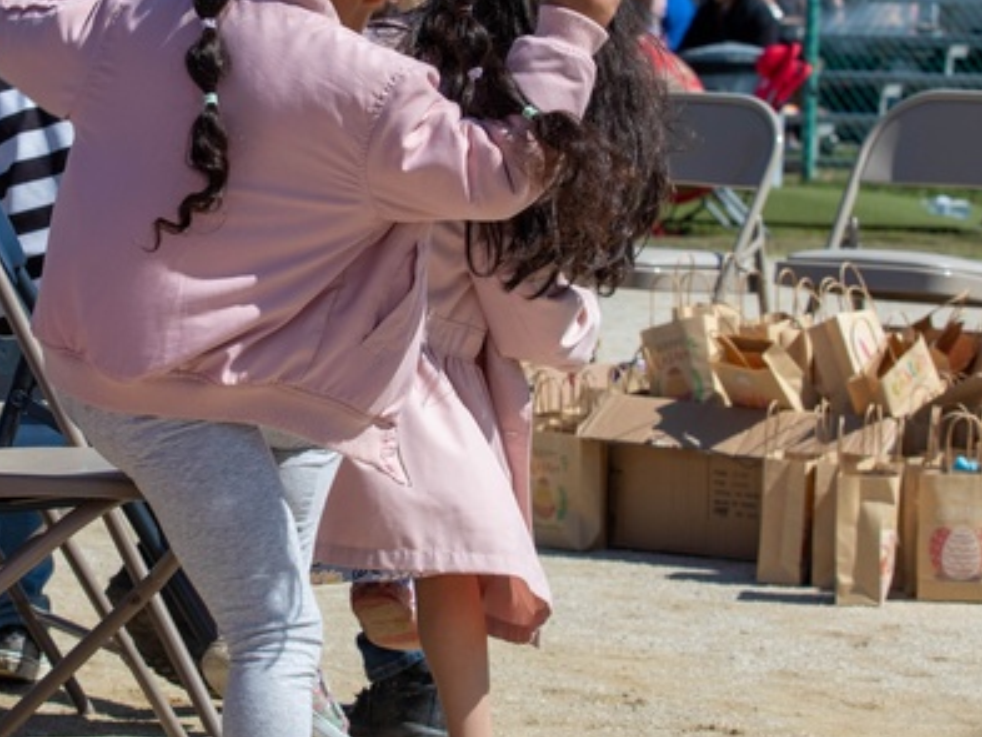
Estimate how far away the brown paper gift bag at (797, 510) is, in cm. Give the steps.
Opposite edges: (800, 451), (792, 586)
True size ≈ 28.3 cm
Apparent size = sqrt((800 - 792)^2 + (586 - 451)^2) = 135 px
Focal length ≈ 2750 px
Distance = focal length * true size / apparent size = 2750 * 28.3 / 135 = 576.5 cm
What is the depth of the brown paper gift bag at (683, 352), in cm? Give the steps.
Opposite edges: (700, 304), (700, 401)
True size ≈ 21.3 cm
Apparent size = 401 - 304 = 97 px
Distance = focal length * true size / apparent size = 2750 * 21.3 / 97 = 603.9 cm
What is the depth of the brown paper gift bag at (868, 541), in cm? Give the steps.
Opposite edges: (869, 460), (863, 605)
True size ≈ 29.1 cm
Apparent size = sqrt((869 - 863)^2 + (605 - 460)^2) = 145 px
Distance = focal length * true size / apparent size = 2750 * 29.1 / 145 = 551.9 cm
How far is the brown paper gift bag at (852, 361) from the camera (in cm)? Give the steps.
Opposite edges: (857, 309), (857, 413)
True size ≈ 22.2 cm
Apparent size = 413 - 309 = 104 px
Distance = focal length * true size / apparent size = 2750 * 22.2 / 104 = 587.0 cm
